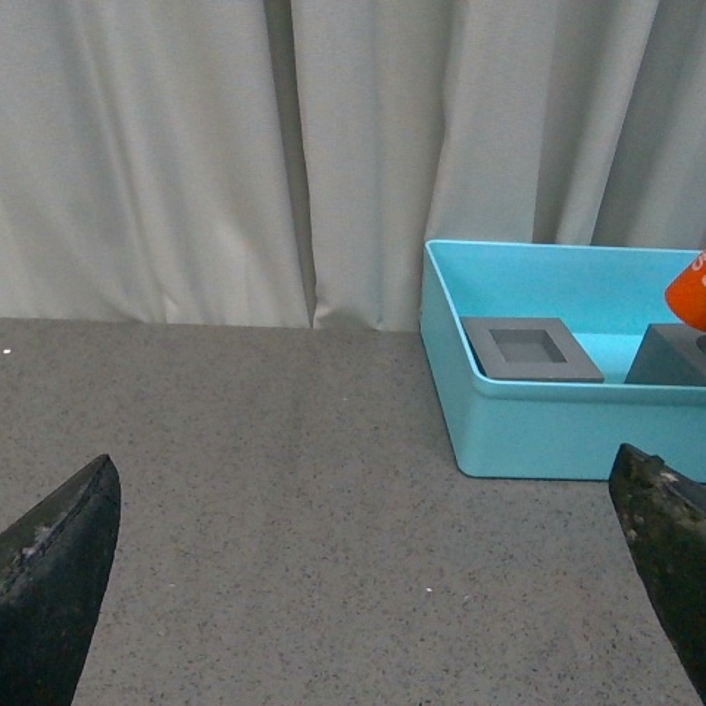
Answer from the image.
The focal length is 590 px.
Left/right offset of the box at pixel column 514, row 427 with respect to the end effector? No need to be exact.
right by 14cm
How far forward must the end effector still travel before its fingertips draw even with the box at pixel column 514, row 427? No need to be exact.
around 27cm
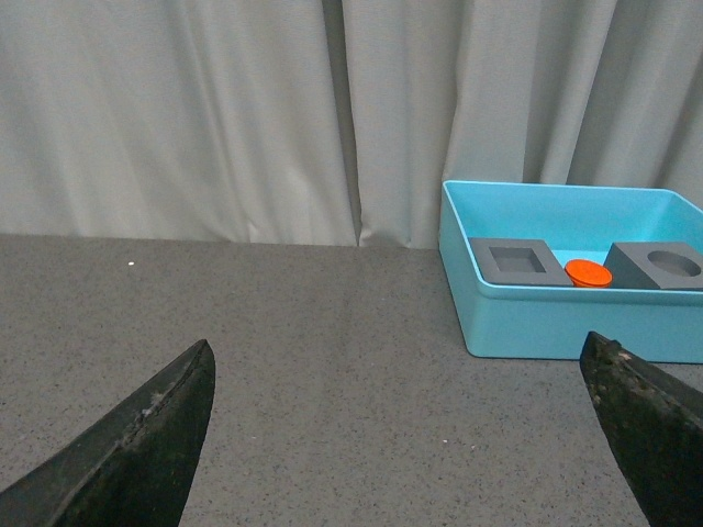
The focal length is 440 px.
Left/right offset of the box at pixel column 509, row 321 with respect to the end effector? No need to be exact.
right by 14cm
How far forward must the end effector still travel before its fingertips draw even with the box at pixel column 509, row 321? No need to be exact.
around 27cm
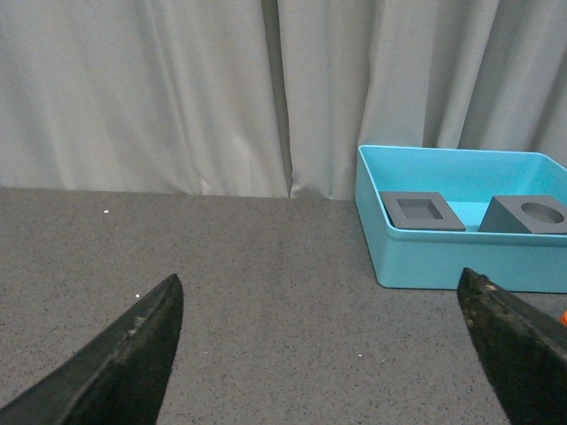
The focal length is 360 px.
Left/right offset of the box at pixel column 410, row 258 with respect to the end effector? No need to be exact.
right by 14cm
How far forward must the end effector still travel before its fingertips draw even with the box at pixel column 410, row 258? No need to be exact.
around 27cm
